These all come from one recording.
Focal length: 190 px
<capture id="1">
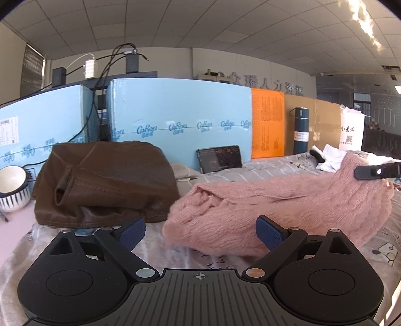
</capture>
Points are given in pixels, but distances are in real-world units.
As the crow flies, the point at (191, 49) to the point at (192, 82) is 4.18 metres.
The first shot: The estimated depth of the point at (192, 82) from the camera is 0.49 metres.
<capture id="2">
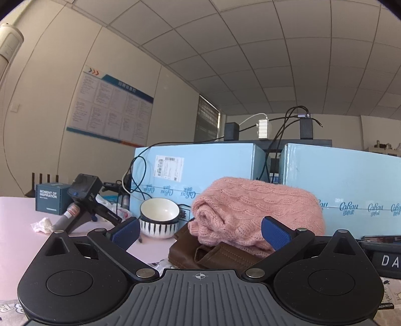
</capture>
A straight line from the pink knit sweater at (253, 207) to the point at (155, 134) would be 2.56 metres long.
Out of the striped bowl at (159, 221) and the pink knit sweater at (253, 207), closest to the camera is the pink knit sweater.
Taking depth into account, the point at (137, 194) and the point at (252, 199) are 0.49 metres apart.
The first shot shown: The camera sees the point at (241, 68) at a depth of 4.21 metres.
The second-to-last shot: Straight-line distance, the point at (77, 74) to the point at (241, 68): 3.93 metres.
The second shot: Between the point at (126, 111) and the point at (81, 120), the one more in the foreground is the point at (81, 120).
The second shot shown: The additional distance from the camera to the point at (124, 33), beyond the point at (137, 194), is 1.12 metres.
